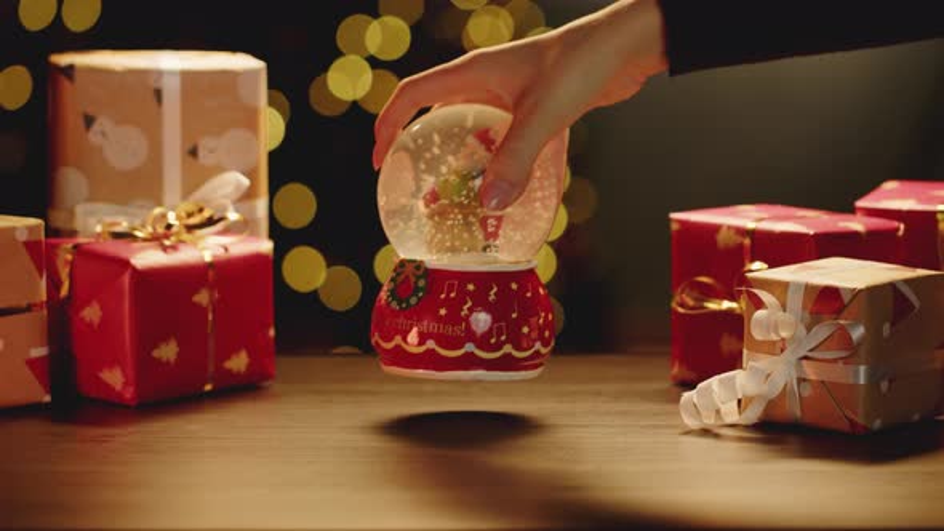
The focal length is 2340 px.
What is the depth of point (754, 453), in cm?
119.2
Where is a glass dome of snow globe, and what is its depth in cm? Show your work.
Position in the image: (453, 187)
Opposite edges: (380, 175), (556, 208)
Apparent size = sqrt((556 - 380)**2 + (208 - 175)**2) = 179 px
True size ~ 9.6 cm
Depth = focal length * true size / apparent size = 2340 * 9.6 / 179 = 125.5 cm
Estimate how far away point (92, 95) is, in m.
1.356
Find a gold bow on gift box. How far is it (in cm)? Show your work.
Position in the image: (175, 226)
Opposite edges: (96, 231), (245, 219)
Apparent size = sqrt((245 - 96)**2 + (231 - 219)**2) = 149 px
True size ~ 8.5 cm
Depth = focal length * true size / apparent size = 2340 * 8.5 / 149 = 133.5 cm
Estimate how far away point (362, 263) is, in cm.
149.8
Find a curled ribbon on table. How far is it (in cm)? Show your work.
Position in the image: (770, 368)
Opposite edges: (692, 427), (848, 320)
Apparent size = sqrt((848 - 692)**2 + (427 - 320)**2) = 189 px
True size ~ 10.0 cm
Depth = focal length * true size / apparent size = 2340 * 10.0 / 189 = 123.8 cm
